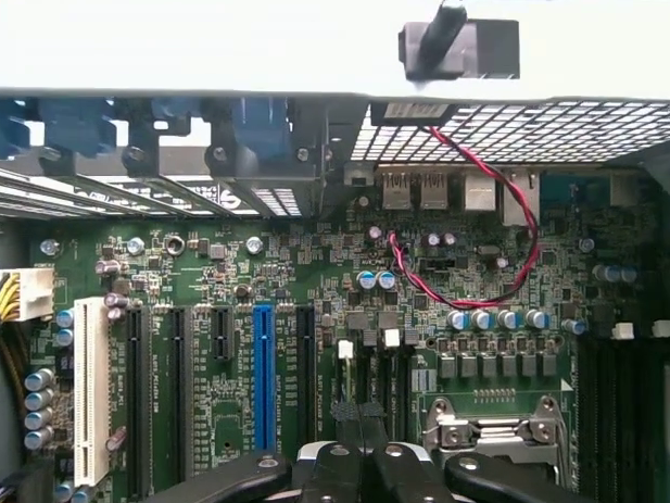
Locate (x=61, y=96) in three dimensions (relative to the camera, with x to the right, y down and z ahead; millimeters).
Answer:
(-43, -24, 66)

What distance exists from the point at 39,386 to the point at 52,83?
0.190 metres

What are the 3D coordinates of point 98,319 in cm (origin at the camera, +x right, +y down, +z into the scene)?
(-11.2, 3.2, 20.1)

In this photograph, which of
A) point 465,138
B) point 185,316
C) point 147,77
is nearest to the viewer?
point 147,77

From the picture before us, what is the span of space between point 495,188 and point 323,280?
0.306 feet

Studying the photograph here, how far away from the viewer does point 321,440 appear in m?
0.214

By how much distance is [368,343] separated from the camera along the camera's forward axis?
0.196 meters

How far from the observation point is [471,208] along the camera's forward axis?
190 millimetres

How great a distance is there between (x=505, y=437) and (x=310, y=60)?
21.0 centimetres

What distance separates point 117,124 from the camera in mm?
103

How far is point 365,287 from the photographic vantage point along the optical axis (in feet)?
0.682

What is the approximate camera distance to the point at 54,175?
106 mm

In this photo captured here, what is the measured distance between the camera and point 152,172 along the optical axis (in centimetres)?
10.7

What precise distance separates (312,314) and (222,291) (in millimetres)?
47

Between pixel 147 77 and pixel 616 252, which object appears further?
pixel 616 252

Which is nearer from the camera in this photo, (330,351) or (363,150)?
(363,150)

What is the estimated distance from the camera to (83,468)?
195mm

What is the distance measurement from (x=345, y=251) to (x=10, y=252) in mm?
162

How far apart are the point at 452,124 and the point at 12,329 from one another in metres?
0.213

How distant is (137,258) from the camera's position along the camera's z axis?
0.697 ft

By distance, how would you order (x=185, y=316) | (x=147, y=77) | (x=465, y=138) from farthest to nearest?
(x=185, y=316), (x=465, y=138), (x=147, y=77)

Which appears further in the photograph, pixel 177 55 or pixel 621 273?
pixel 621 273

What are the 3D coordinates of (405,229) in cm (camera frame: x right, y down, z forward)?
(3.6, -1.1, 21.7)
